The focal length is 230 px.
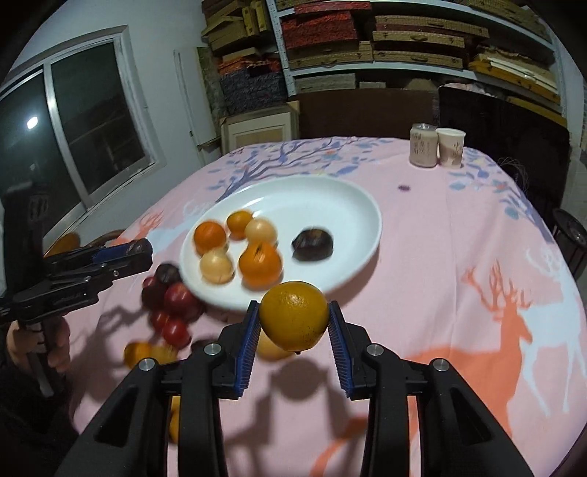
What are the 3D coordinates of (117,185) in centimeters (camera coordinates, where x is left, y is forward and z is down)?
(110.2, 104.0, -39.9)

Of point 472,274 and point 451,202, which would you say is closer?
point 472,274

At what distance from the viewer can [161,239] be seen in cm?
36.3

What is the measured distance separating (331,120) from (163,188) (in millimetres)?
1168

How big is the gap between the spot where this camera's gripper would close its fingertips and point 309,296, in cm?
2.4

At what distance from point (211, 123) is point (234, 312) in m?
1.729

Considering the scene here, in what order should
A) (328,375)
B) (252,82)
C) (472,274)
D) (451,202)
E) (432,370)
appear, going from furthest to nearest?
(252,82)
(451,202)
(472,274)
(328,375)
(432,370)

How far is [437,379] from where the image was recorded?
0.054m

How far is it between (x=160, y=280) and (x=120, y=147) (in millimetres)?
1402

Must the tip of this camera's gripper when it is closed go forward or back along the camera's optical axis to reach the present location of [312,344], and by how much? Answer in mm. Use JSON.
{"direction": "back", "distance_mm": 22}

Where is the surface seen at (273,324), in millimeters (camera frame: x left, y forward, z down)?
(10, 106, 36)

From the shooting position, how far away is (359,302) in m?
0.207

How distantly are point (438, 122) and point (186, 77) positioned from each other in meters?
1.671

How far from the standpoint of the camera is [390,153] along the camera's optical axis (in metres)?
0.485

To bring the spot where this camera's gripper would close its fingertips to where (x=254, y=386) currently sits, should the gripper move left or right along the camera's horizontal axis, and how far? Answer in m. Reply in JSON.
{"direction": "left", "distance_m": 0.035}

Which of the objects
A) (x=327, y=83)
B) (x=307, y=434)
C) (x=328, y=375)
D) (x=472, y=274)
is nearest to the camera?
(x=307, y=434)

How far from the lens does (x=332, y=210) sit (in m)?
0.317

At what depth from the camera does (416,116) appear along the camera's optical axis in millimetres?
981

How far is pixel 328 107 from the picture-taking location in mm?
1173

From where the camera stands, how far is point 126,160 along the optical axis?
1.074 metres

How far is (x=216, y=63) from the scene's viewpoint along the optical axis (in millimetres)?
1263

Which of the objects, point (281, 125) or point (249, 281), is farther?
point (281, 125)

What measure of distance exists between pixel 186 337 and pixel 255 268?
100 mm

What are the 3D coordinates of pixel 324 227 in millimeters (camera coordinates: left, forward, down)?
(-39, 295, -30)

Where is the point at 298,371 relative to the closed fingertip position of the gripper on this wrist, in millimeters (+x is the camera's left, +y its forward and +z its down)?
(-2, 37, 62)

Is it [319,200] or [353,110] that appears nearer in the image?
[319,200]

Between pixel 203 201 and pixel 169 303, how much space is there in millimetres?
295
